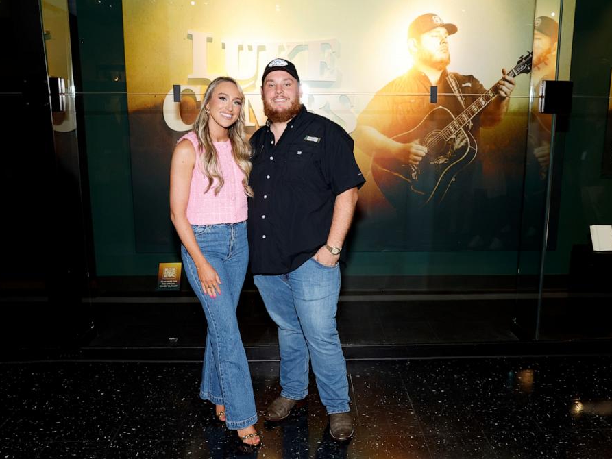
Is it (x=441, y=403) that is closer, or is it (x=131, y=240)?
(x=441, y=403)

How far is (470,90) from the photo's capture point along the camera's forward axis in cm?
364

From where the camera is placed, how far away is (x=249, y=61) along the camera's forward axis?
355cm

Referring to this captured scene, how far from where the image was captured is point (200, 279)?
7.06ft

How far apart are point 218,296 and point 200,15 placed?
87.8 inches

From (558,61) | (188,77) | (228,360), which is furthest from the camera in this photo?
(188,77)

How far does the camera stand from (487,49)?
357 centimetres

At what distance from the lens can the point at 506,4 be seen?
11.6 ft

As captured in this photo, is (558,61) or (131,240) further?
(131,240)

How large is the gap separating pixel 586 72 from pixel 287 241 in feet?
7.00

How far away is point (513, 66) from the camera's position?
11.4ft

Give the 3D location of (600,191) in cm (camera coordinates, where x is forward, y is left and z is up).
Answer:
(313, -187, 24)

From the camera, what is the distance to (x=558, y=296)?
335 cm

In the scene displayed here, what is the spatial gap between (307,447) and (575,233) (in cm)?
222

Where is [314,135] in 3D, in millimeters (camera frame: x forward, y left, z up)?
(2179, -36, 409)

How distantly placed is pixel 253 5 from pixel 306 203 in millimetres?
2016

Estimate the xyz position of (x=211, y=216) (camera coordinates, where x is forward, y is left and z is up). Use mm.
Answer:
(2150, 402, 57)

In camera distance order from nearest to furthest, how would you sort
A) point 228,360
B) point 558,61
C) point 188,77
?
point 228,360
point 558,61
point 188,77

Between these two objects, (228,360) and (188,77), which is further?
(188,77)

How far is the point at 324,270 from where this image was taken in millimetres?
2217

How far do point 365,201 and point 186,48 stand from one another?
5.44 feet

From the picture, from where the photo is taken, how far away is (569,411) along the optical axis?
2.48 metres

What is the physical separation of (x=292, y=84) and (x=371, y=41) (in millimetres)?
1697
